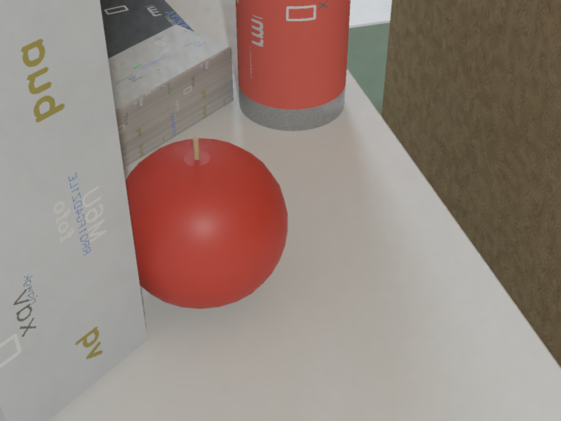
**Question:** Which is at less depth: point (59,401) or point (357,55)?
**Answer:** Point (59,401).

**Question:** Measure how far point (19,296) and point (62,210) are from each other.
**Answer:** 3.4 cm.

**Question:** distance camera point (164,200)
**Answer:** 35.1 cm.

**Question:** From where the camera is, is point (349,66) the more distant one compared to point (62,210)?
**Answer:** Yes.

